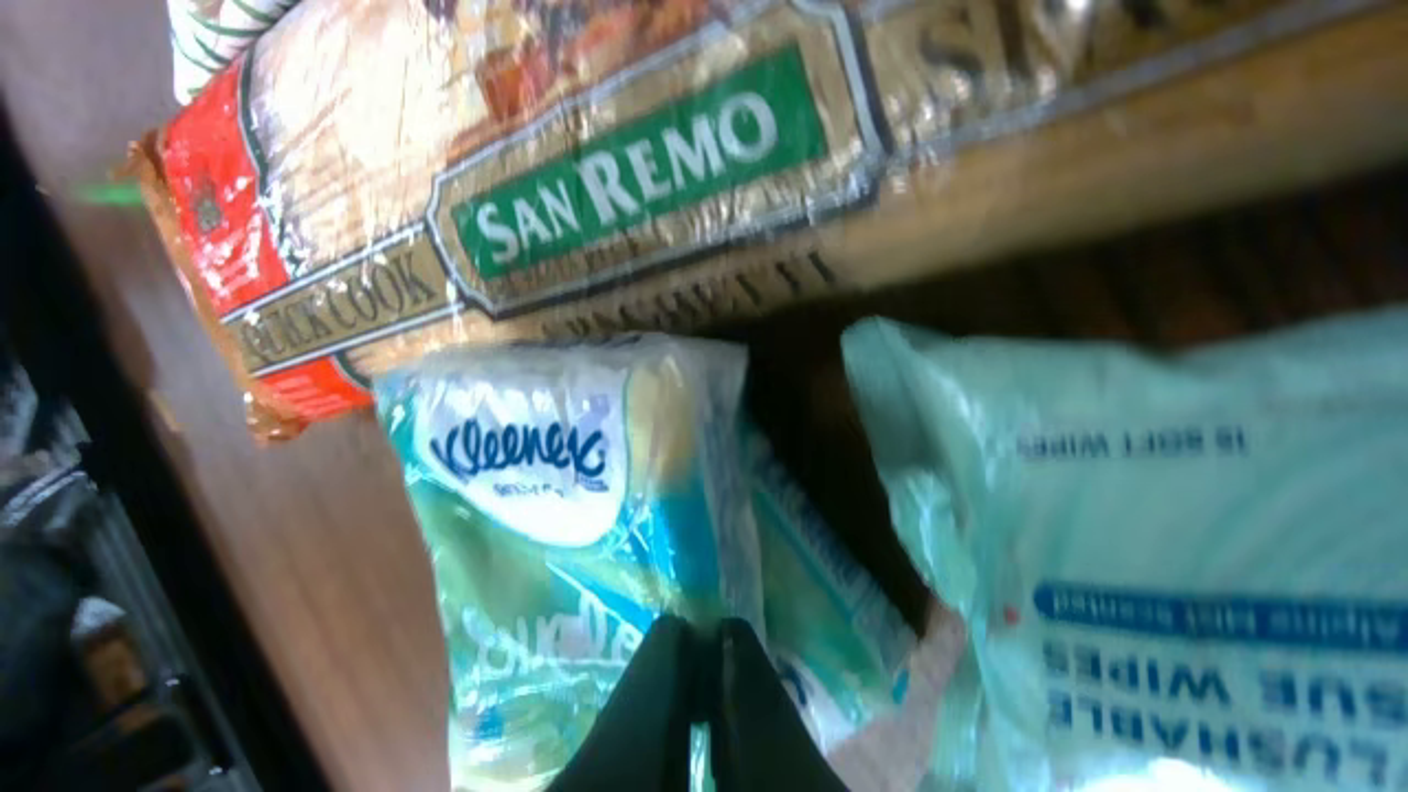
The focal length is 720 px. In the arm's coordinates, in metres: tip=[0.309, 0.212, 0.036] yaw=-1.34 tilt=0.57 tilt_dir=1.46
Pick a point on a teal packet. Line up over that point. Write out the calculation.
Teal packet: pixel (564, 443)
Going straight down, the gripper lands at: (754, 599)
Gap right in the picture: about -0.018 m
Gap up in the picture: about 0.028 m
Picture right, in the arm's axes = (cos(yaw), sin(yaw)) = (cos(-1.34), sin(-1.34)) = (0.229, -0.973)
Picture up, in the arm's axes = (-sin(yaw), cos(yaw)) = (0.973, 0.229)
Move = gap right * picture right + gap up * picture up = -0.018 * (0.229, -0.973) + 0.028 * (0.973, 0.229) = (0.023, 0.024) m
New position = tip + move = (0.309, 0.212) + (0.023, 0.024) = (0.332, 0.236) m
Distance to move = sqrt(0.023^2 + 0.024^2) = 0.033 m
Already lined up (within 0.02 m)? 0.033 >= 0.02, so no
